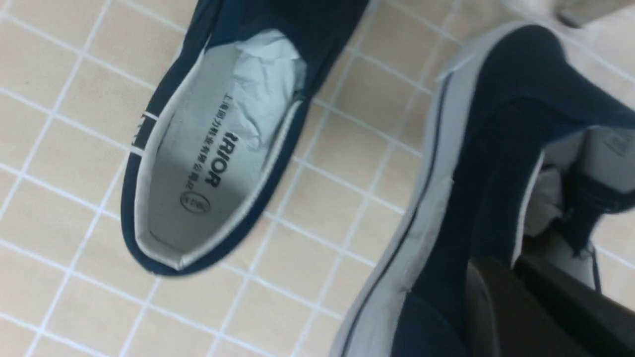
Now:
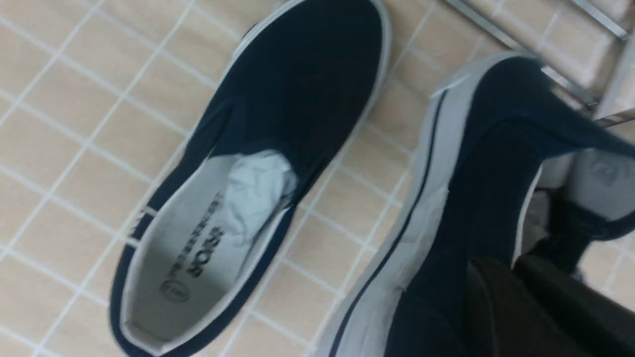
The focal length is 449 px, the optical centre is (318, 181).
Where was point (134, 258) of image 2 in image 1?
[141, 167]
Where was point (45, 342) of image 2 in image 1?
[74, 264]
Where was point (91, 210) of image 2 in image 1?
[98, 127]
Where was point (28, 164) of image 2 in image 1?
[25, 83]
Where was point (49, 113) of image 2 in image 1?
[37, 24]
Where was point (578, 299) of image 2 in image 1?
on the gripper
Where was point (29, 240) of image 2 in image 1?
[40, 163]
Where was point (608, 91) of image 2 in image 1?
out of view
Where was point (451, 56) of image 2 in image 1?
out of view
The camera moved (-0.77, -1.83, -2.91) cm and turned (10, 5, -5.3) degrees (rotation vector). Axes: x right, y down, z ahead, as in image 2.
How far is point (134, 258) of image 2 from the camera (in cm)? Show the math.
Match in image 1: (141, 167)
Lens distortion: small
With the camera's turn undone = (141, 167) rotated by (-10, -5, 5.3) degrees = (91, 228)
Parallax in x = 91 - 134 = -43 px
Pixels from centre = 91 - 318 = -227 px
Depth = (focal length * move right - pixels from centre * move ahead) / parallax = (449 * (-0.77) - (-227) * (-2.91)) / (-43) = (-345.73 - 660.57) / (-43) = -1006.3 / (-43) = 23.4 cm
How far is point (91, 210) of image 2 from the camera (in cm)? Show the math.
Match in image 1: (98, 127)
Lens distortion: small
With the camera's turn undone = (98, 127) rotated by (-10, -5, 5.3) degrees = (52, 182)
Parallax in x = 52 - 91 = -39 px
Pixels from centre = 52 - 318 = -266 px
Depth = (focal length * move right - pixels from centre * move ahead) / parallax = (449 * (-0.77) - (-266) * (-2.91)) / (-39) = (-345.73 - 774.06) / (-39) = -1119.79 / (-39) = 28.7 cm
